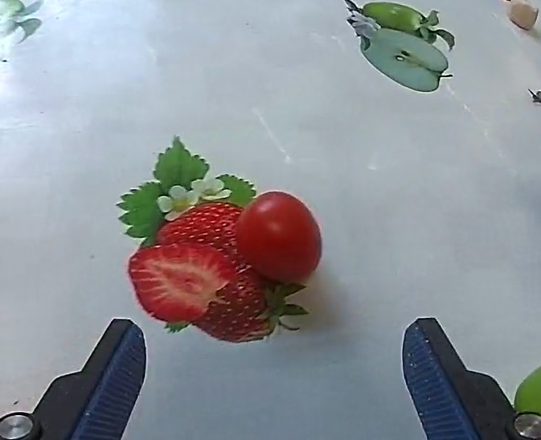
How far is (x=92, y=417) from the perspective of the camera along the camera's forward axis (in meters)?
0.083

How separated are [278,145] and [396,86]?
8.8 centimetres

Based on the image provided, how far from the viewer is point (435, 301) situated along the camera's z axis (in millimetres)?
200

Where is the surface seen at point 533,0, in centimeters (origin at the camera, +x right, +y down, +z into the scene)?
(24.3, -20.0, 37.8)

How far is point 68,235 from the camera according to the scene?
7.42 inches

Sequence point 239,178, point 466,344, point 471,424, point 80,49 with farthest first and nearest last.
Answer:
point 80,49
point 239,178
point 466,344
point 471,424

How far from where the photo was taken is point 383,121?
251 millimetres

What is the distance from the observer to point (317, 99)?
251 millimetres

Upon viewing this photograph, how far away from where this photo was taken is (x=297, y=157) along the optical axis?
22.8 cm

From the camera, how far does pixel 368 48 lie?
0.283 metres

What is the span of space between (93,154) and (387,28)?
0.202 metres

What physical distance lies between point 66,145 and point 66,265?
0.200 feet

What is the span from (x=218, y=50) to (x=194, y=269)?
0.432 ft

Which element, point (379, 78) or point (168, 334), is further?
point (379, 78)

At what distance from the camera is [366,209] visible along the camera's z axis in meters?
0.219

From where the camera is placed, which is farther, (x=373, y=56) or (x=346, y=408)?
(x=373, y=56)

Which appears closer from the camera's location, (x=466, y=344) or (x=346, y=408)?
(x=346, y=408)

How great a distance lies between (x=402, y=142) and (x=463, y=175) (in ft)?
0.119

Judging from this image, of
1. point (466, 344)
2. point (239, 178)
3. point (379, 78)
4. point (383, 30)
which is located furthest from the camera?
point (383, 30)

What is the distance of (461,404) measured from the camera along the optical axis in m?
0.082

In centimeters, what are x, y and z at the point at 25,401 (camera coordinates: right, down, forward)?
(-8.6, 6.5, 15.1)

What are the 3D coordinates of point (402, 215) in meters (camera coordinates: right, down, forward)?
(0.060, -0.002, 0.221)

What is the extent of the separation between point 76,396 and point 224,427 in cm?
8.7
